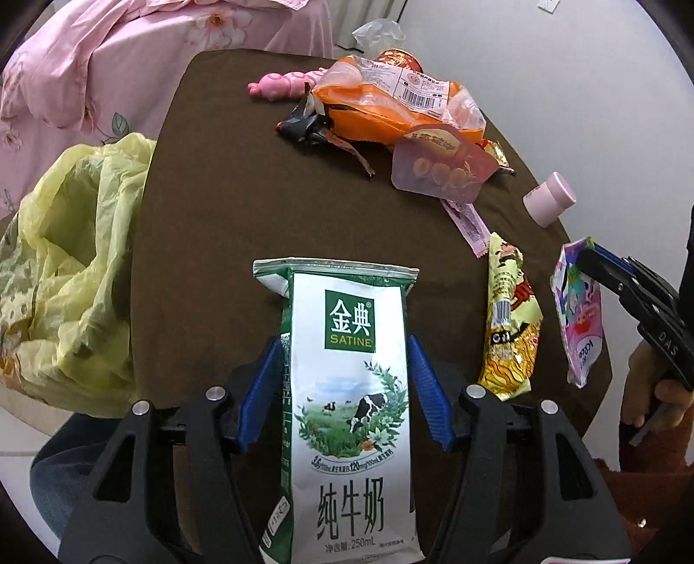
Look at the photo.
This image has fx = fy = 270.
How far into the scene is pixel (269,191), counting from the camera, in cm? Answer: Approx. 16.3 centimeters.
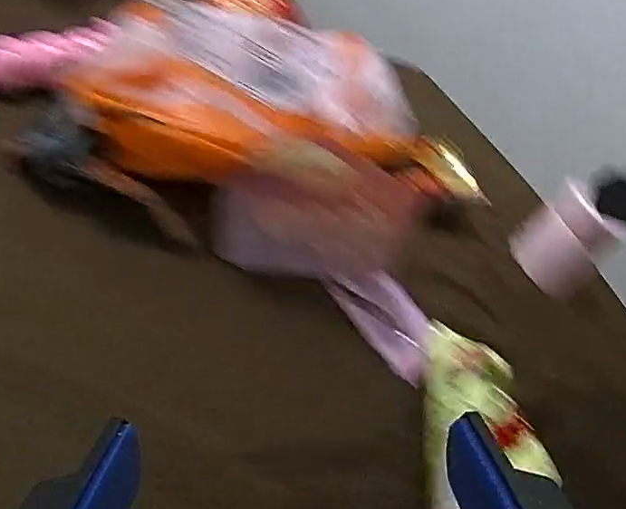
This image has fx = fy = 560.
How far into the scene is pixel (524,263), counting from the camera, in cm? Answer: Approx. 36.9 centimeters.
